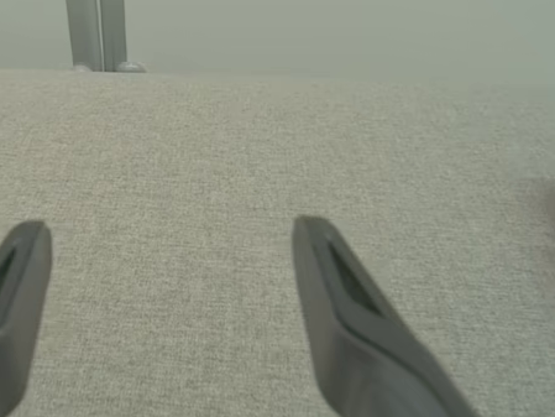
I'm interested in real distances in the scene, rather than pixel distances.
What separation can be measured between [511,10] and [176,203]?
618 millimetres

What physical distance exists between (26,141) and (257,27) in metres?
0.48

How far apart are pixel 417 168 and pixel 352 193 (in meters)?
0.05

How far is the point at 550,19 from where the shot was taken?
31.04 inches

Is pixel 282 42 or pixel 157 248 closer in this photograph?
pixel 157 248

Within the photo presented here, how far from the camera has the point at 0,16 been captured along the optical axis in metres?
0.71

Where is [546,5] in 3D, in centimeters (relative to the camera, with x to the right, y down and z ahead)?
(31.0, -23.9, 77.8)

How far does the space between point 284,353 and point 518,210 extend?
15.9 cm

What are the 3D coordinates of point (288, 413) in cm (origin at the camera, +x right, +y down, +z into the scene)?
(0.3, 7.1, 21.8)

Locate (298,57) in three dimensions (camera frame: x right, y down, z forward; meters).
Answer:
(0.025, -0.193, 0.793)

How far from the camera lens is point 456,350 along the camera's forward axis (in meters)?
0.25

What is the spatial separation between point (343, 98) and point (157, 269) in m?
0.23

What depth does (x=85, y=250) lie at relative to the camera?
0.27 meters

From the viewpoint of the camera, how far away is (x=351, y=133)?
1.272 ft

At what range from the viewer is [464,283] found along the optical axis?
282 mm

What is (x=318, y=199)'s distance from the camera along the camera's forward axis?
0.32 m

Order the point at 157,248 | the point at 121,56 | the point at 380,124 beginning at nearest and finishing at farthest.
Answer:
the point at 157,248 < the point at 380,124 < the point at 121,56

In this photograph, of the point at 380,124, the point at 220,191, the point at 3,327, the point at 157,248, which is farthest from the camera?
the point at 380,124

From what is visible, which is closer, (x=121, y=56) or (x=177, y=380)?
(x=177, y=380)

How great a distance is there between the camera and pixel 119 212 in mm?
290

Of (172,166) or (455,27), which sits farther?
(455,27)

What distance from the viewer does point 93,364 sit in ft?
0.72

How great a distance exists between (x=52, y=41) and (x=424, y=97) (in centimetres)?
50.1
